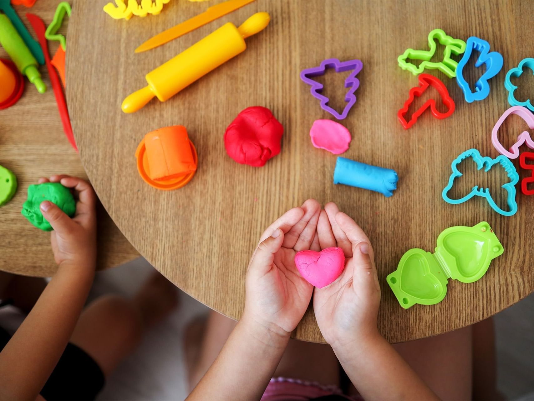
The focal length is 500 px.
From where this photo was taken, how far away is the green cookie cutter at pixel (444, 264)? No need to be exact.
18 in
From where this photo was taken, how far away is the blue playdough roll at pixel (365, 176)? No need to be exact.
18 in
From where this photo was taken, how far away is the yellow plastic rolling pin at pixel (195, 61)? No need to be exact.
19 in
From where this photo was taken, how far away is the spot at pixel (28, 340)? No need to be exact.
20 in
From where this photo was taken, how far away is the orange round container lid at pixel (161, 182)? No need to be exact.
19 in
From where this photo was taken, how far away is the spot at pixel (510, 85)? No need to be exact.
19 in
